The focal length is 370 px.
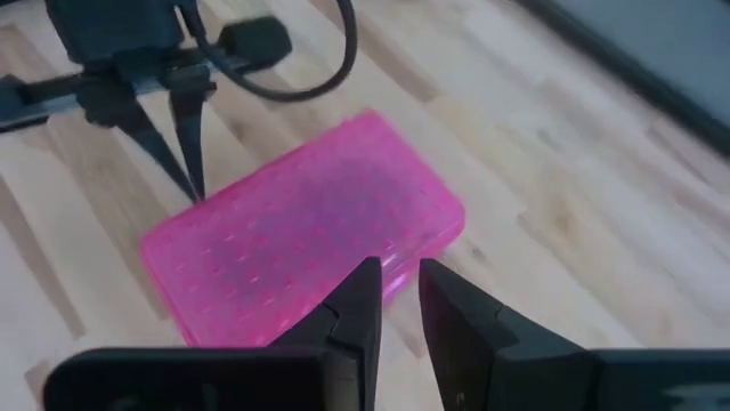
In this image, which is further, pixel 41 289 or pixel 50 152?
pixel 50 152

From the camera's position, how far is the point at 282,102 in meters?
0.38

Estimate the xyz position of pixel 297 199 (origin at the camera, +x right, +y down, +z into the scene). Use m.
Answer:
(-0.048, -0.006, 0.261)

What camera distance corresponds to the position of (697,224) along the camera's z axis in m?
0.36

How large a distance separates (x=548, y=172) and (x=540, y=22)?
0.23 metres

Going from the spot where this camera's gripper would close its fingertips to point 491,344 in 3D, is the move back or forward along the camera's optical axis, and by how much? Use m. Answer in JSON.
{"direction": "back", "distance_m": 0.049}

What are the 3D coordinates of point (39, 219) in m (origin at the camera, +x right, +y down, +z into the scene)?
(-0.270, 0.010, 0.305)

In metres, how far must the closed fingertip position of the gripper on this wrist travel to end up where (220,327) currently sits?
0.15

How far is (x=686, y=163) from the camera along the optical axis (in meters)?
0.40

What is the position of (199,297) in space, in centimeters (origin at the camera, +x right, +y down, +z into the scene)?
(-10.0, 5.4, 22.4)

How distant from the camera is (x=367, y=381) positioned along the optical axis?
0.07 m

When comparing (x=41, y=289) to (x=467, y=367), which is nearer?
(x=467, y=367)

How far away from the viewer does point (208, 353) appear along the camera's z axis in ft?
0.12

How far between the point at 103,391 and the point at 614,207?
425 mm

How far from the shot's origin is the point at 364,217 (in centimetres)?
26.0

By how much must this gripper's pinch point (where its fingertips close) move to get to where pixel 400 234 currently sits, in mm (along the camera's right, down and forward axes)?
(14, 0, 149)

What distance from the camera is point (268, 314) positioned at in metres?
0.22

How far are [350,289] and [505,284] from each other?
271mm

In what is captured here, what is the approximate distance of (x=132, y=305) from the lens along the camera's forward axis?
283 millimetres

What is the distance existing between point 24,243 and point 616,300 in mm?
496

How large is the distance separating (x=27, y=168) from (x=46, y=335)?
15.2 centimetres

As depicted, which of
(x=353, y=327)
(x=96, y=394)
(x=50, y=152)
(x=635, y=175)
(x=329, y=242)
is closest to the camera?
(x=96, y=394)

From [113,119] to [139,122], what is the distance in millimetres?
13

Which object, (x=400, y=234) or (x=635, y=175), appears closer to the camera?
(x=400, y=234)

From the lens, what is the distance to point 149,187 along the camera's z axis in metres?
0.33

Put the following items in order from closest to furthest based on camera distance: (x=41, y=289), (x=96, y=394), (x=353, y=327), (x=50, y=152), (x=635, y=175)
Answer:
(x=96, y=394)
(x=353, y=327)
(x=41, y=289)
(x=50, y=152)
(x=635, y=175)

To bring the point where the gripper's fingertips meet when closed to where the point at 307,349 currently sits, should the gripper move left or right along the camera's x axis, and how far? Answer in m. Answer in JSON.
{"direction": "left", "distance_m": 0.016}
